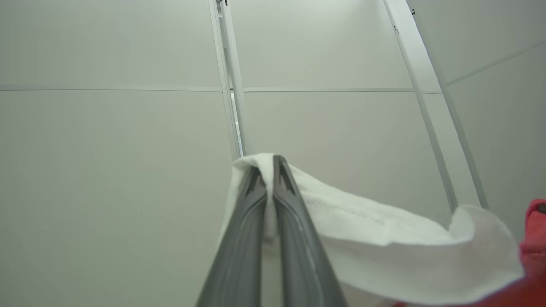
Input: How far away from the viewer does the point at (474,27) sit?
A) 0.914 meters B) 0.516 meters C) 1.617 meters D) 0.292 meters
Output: A)
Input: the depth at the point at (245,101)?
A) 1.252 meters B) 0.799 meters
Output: B)
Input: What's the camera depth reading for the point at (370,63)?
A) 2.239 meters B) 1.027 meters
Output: B)
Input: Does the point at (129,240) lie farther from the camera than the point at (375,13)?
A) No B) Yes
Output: A)
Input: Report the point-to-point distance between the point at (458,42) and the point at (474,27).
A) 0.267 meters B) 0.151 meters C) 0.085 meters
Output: C)
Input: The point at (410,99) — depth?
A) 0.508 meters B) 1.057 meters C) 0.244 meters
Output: B)
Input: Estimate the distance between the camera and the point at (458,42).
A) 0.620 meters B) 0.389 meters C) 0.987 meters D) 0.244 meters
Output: C)
